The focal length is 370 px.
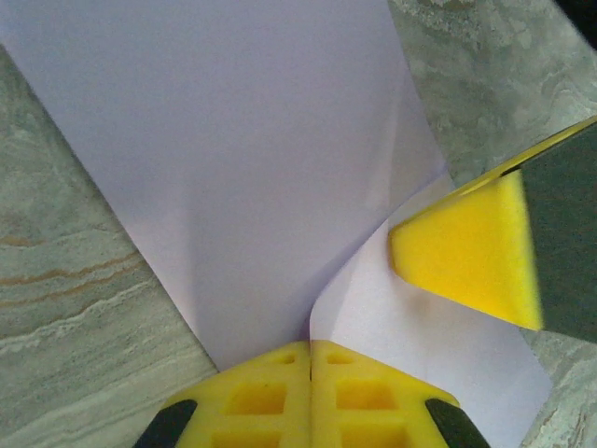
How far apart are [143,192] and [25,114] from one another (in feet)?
0.082

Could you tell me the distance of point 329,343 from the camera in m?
0.087

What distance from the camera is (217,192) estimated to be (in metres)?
0.086

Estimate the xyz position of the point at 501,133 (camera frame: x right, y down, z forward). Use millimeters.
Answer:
(80, -36, 146)

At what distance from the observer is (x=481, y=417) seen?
13.1cm

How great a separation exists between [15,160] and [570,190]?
4.26 inches

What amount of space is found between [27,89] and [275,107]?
5.3 cm

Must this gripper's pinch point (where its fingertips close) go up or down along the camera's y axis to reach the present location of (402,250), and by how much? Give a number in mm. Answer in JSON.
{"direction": "up", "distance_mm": 28}

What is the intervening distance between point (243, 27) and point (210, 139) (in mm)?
31

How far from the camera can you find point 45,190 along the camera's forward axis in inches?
2.73

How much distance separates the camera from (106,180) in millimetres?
75

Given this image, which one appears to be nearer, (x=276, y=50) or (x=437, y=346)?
(x=276, y=50)

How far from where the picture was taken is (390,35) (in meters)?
0.118

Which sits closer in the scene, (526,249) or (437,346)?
(526,249)

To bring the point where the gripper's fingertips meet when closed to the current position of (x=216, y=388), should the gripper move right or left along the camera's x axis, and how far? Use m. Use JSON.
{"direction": "left", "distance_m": 0.017}

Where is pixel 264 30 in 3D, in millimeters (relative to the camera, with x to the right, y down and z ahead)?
(-10, -51, 95)

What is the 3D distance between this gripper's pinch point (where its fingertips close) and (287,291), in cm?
1.9

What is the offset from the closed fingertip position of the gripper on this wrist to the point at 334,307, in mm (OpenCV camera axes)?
(7, -12, 8)

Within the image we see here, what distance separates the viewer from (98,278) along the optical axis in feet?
0.239

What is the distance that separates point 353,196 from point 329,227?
0.040 ft

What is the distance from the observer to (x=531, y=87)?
0.160 meters

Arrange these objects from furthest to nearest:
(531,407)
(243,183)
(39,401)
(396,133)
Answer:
(531,407), (396,133), (243,183), (39,401)

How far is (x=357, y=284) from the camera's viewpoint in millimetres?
105

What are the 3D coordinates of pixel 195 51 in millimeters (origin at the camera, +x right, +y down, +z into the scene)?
(-25, -40, 85)

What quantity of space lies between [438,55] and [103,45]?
0.107 meters

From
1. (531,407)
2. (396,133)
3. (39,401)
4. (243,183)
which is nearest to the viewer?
(39,401)

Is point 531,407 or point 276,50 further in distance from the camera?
point 531,407
